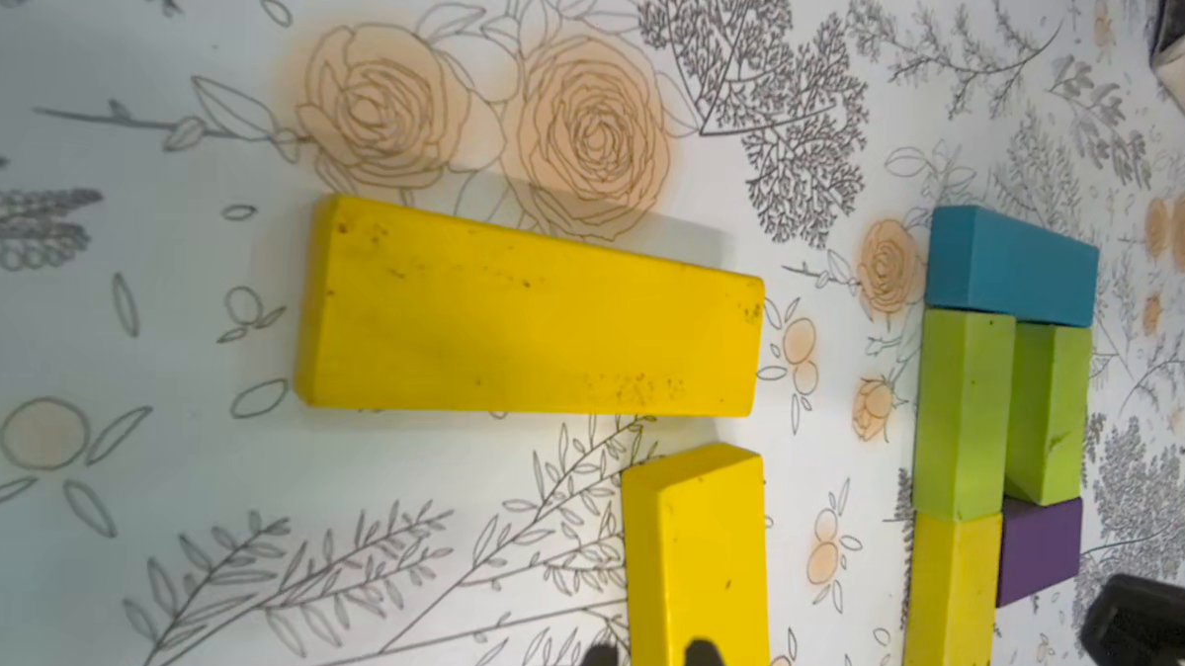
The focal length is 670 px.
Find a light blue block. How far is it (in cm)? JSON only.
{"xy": [1002, 265], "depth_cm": 21.0}
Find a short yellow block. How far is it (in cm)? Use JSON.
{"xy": [957, 549], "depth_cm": 20.3}
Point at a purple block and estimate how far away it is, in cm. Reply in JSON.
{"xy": [1042, 529], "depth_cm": 23.5}
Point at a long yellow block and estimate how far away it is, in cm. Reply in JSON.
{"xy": [456, 314], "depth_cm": 10.8}
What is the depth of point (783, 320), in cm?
17.4
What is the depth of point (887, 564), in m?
0.207
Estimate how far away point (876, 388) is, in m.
0.199
